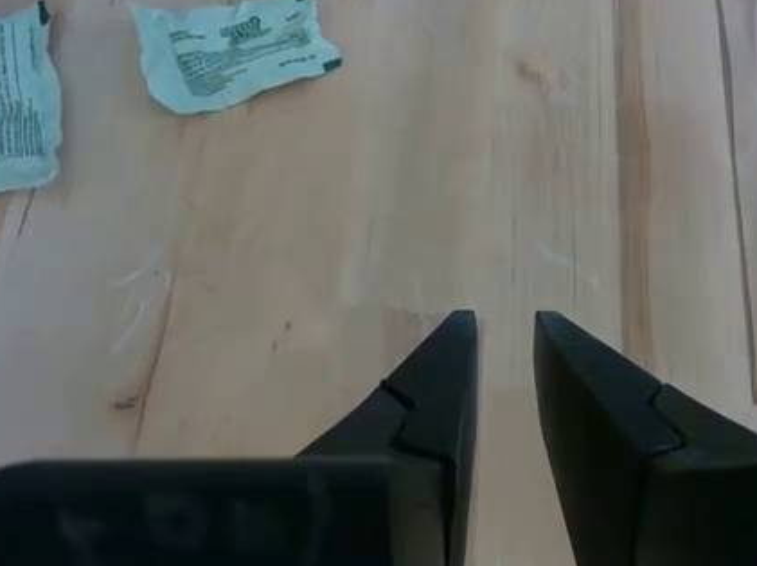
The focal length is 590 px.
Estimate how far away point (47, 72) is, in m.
0.164
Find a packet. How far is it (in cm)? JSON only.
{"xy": [223, 51], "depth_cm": 17.7}
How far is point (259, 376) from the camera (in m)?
0.156
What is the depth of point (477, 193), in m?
0.184
